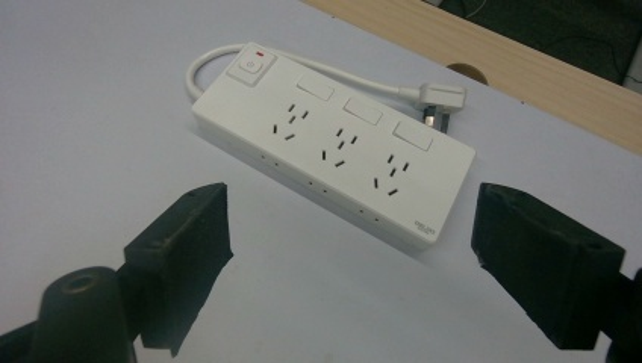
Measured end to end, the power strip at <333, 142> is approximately 0.210 m.
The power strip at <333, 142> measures 0.088 m across.
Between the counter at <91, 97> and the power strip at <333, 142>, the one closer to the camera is the power strip.
